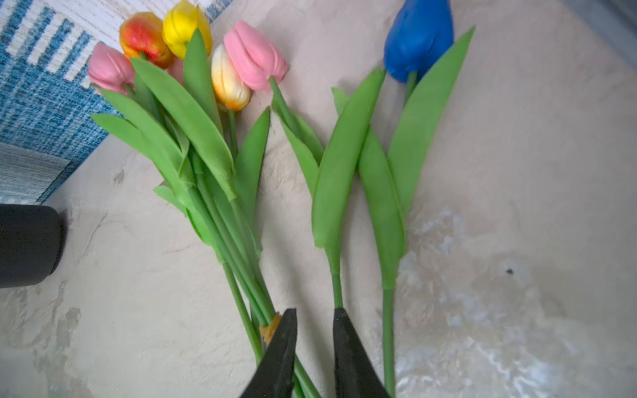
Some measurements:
For a straight-on approach to the single pink tulip seen at (254,55), what lateral and vertical repositioning does the gripper need first? (Unit: inches) No need to be exact. left: 2, up: 4
Estimate how much forward motion is left before the fingertips draw even with the blue tulip seen at (419,37). (Unit: inches) No need to be exact. Leave out the unit. 3
Compute the distance along the gripper's forward axis from the finger tips to the loose flowers seen at (206,155). (Unit: inches) No need to be exact. Leave out the unit. 3
Tell me the horizontal and vertical moves to align the end effector with the blue tulip seen at (419,37). (Unit: inches) No need to be exact. right: 2, up: 4
Along the approach direction, how far must the gripper still advance to reach the single pink tulip seen at (254,55)? (Unit: inches) No need to be exact. Leave out the unit. 5
Which way is the loose flowers seen at (206,155), left or right of the gripper jaws? left
